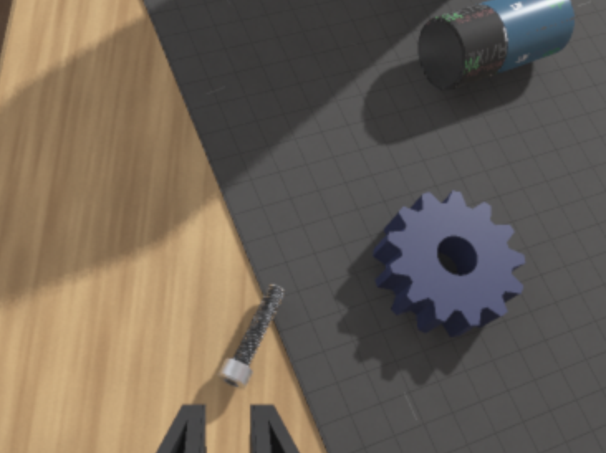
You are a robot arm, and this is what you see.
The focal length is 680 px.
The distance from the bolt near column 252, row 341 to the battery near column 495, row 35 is 13.9 cm.
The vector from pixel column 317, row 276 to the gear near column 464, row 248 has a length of 4.9 cm.
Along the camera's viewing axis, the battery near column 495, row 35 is 25.4 cm out.
